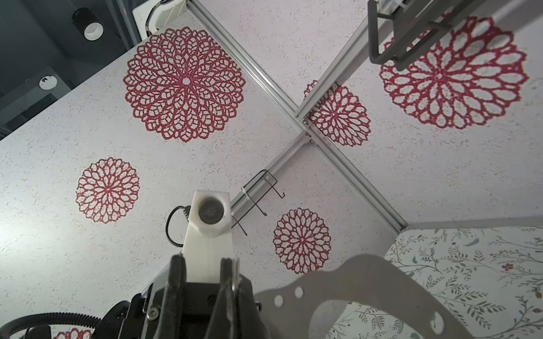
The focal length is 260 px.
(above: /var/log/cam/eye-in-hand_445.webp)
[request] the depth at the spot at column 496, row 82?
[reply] about 437 mm
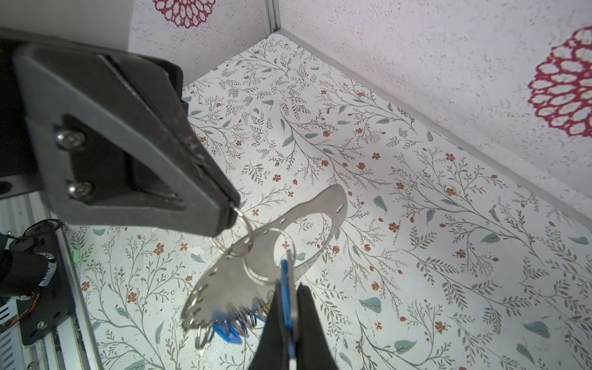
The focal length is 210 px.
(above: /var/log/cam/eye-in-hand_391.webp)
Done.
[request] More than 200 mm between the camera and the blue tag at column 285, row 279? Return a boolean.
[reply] false
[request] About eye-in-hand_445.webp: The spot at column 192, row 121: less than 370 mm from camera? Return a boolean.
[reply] false
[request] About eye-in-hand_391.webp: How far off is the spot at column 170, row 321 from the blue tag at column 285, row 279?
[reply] about 354 mm
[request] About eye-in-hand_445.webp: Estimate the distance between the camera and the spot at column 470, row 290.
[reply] about 488 mm
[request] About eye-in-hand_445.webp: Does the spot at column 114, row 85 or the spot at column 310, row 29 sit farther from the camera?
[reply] the spot at column 114, row 85
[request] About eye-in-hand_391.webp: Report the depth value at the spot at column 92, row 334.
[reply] about 326 mm
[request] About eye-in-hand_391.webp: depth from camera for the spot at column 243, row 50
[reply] about 707 mm
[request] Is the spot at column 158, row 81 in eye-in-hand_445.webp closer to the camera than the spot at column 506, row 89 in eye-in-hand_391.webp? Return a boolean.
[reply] false
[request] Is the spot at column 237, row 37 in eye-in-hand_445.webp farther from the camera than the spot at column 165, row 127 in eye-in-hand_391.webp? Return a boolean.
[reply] true
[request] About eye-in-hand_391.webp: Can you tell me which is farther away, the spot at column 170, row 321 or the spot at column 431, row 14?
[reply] the spot at column 431, row 14
